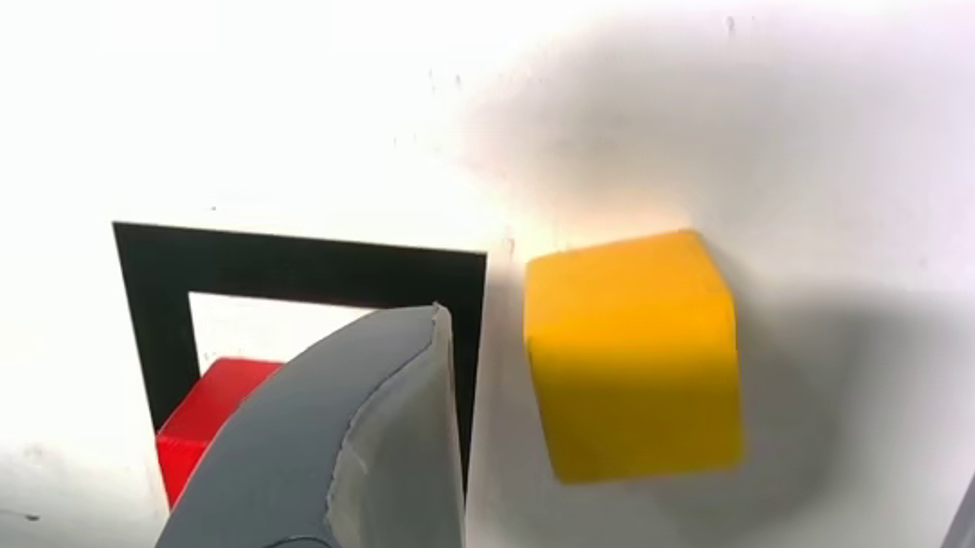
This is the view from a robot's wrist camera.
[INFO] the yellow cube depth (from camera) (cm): 13.8
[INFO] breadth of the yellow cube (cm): 3.9
